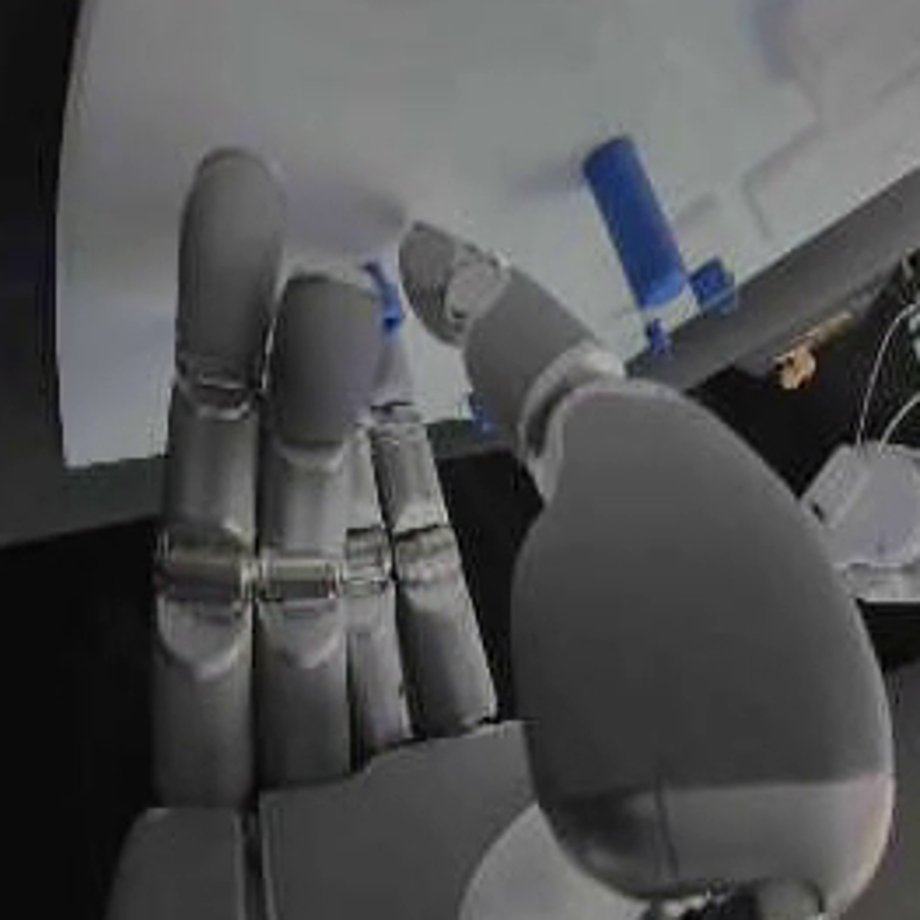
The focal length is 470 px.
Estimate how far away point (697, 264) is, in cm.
25.5
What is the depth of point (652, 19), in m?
0.095
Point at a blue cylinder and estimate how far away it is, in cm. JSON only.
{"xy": [634, 222], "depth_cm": 11.8}
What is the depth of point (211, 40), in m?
0.063
